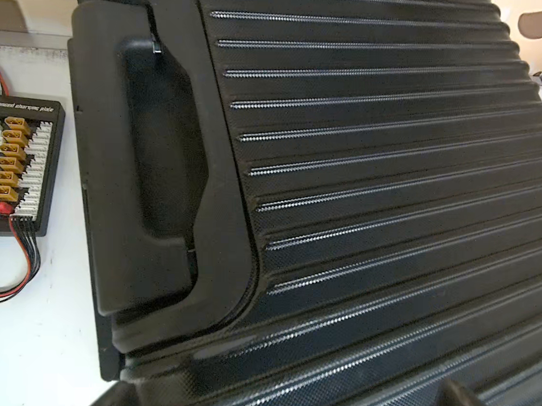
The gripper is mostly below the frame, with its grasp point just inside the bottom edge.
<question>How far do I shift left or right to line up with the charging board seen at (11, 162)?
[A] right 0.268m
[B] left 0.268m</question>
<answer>B</answer>
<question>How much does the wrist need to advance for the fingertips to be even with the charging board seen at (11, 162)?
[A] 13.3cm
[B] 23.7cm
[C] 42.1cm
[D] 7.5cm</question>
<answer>B</answer>
